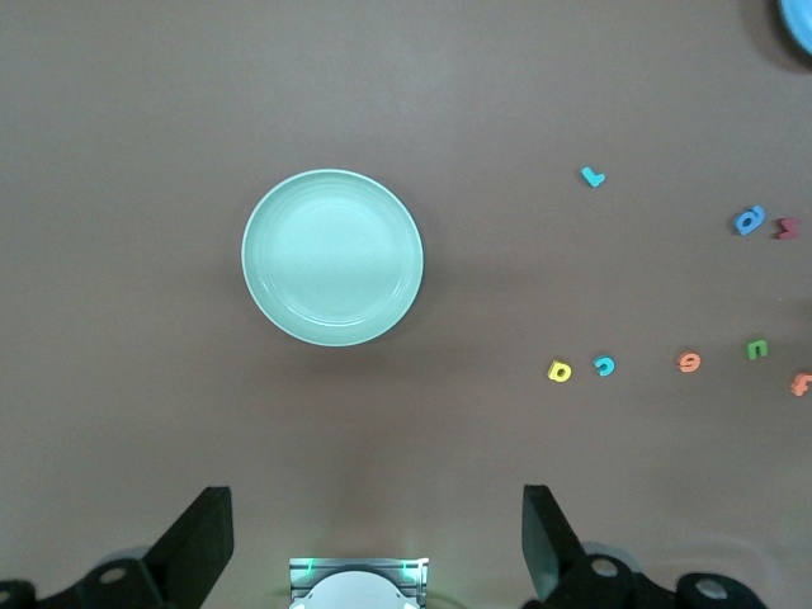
Q: how much do i slide the jaws over and up or down so they're lined up on the green plate at (x=331, y=241)
[A] right: 8 cm and up: 10 cm
[B] left: 8 cm and down: 10 cm
[C] left: 8 cm and up: 10 cm
[D] right: 8 cm and down: 10 cm
A: [C]
Q: How far must the end effector move forward until its tips are level with the green plate at (x=331, y=241)?
[A] 62 cm
[B] 40 cm
A: [B]
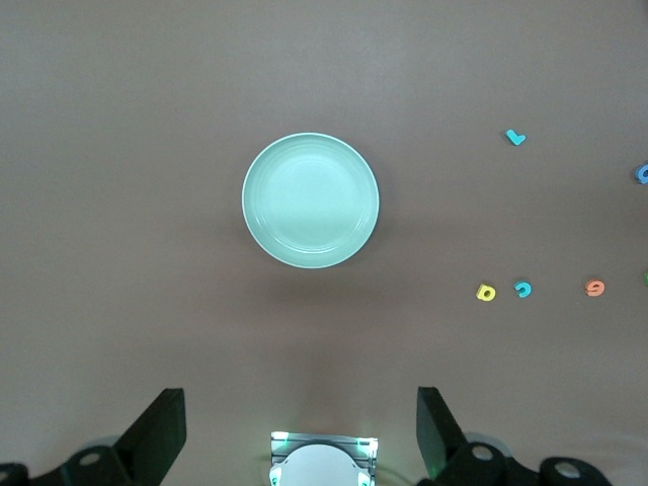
Q: How far must the end effector move forward until its tips are level with the green plate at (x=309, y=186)?
[A] 62 cm
[B] 43 cm
A: [B]
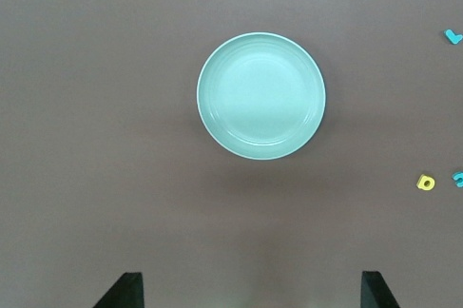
Q: How far must the end effector move forward until its tips are level with the green plate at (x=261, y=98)?
[A] 43 cm
[B] 73 cm
[C] 26 cm
A: [A]
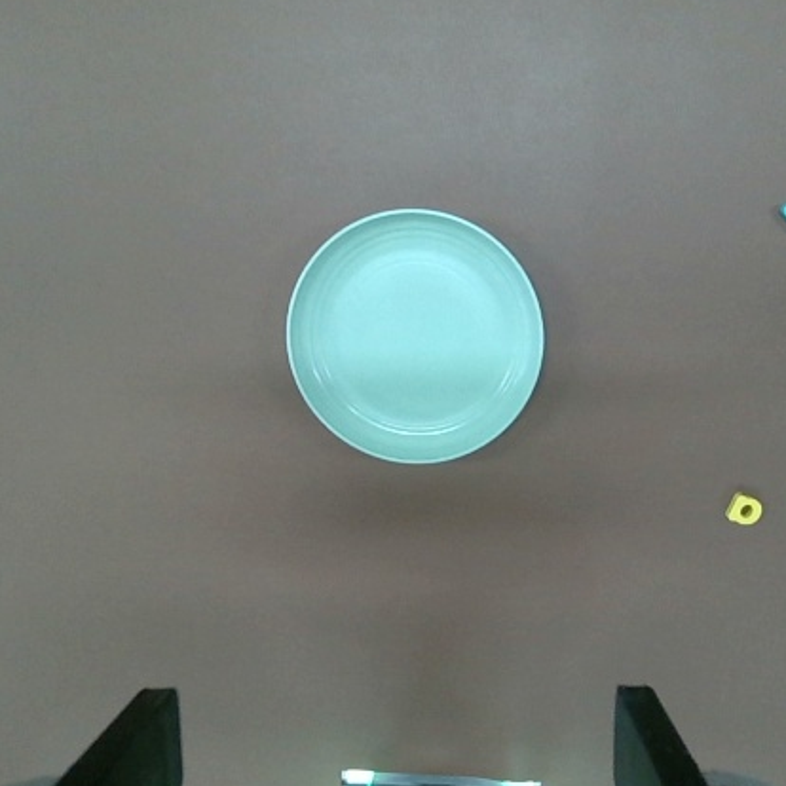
Q: How far must the end effector move forward until its tips are level with the green plate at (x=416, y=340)?
[A] 61 cm
[B] 43 cm
[C] 119 cm
[D] 85 cm
A: [B]
